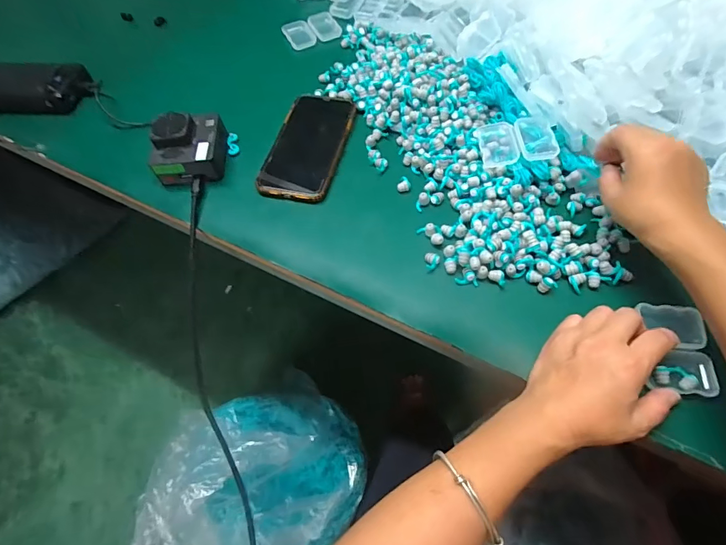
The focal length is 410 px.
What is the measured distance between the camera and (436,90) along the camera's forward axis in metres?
0.467

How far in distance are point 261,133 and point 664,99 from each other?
1.538ft

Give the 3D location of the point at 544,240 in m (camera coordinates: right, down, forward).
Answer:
(0.177, -0.032, 0.390)

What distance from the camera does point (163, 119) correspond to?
0.466 meters

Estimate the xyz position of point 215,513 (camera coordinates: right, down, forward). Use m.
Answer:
(-0.221, 0.364, 0.642)

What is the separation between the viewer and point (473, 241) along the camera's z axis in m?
0.389

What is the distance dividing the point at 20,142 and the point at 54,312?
2.963 feet

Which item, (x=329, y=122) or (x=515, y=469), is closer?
(x=515, y=469)

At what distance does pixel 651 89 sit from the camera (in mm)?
432

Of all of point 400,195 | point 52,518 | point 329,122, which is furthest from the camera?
point 52,518

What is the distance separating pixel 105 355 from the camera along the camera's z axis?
4.004 ft

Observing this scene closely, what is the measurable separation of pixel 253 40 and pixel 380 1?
0.652ft

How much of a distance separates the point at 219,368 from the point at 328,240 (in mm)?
796

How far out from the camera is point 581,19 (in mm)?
456

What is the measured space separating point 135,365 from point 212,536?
0.657 m

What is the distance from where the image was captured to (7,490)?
100.1cm

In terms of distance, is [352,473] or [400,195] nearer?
[400,195]

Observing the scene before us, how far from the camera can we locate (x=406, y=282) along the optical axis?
1.316 feet

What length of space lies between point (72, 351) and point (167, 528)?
33.44 inches

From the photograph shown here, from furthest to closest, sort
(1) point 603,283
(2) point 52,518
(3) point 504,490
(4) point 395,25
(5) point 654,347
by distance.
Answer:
1. (2) point 52,518
2. (4) point 395,25
3. (1) point 603,283
4. (5) point 654,347
5. (3) point 504,490

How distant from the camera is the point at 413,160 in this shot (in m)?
0.459

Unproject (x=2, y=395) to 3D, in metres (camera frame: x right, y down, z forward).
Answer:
(-0.867, 0.297, 1.059)

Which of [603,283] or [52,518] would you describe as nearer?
[603,283]
